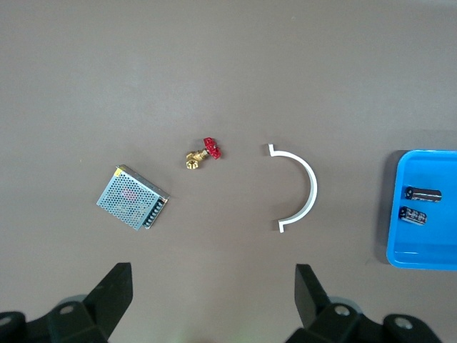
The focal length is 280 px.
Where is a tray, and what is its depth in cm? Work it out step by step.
Location: (428, 254)
Edges: (421, 149), (421, 269)
Size in the image = 269 - 149 = 120 px
True size ~ 26.7 cm
Depth = focal length * true size / size in the image = 280 * 26.7 / 120 = 62.3 cm
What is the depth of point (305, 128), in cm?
60.4
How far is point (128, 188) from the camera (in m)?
0.605
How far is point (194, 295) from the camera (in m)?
0.676
